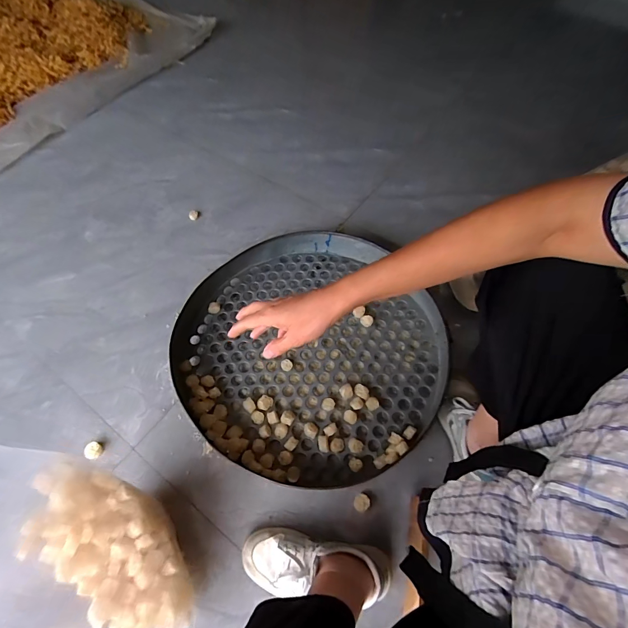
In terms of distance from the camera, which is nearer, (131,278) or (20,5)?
(131,278)

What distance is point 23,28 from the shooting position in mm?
1531

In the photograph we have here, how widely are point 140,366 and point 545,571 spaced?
2.617 feet

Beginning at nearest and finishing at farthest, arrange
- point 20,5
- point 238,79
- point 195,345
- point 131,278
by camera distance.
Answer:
1. point 195,345
2. point 131,278
3. point 238,79
4. point 20,5

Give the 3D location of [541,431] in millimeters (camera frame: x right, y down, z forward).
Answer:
(252, 131, 394)

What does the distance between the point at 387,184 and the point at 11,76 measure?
1463 millimetres

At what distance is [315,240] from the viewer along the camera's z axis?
92.7 cm

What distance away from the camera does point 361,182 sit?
1105 millimetres

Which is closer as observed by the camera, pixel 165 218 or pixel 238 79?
pixel 165 218

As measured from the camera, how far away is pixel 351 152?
1.194 m

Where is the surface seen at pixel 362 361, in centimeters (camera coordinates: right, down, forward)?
(11.0, 10.7, 80.5)

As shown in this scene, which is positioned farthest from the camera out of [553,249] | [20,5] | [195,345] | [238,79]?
[20,5]

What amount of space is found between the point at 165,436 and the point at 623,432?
0.738 metres

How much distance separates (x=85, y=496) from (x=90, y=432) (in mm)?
254

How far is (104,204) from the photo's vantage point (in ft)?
3.462

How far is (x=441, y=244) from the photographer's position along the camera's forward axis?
352 millimetres

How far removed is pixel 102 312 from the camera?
2.862 ft

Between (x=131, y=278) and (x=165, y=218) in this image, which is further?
(x=165, y=218)

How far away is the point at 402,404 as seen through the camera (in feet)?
2.468

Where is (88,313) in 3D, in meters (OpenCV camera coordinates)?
(-0.554, -0.002, 0.874)

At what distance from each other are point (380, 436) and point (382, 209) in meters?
0.652

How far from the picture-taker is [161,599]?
524mm

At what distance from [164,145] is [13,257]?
22.45 inches
